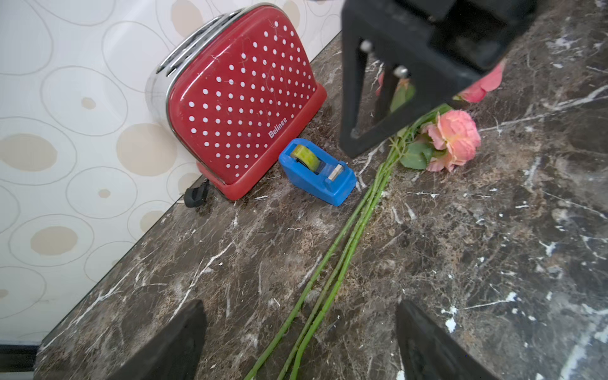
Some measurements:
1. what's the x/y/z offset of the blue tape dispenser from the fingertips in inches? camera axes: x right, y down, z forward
(1.1, -2.8, 8.4)
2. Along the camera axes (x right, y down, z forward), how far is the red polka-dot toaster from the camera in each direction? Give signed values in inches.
(-3.7, -5.0, 12.0)
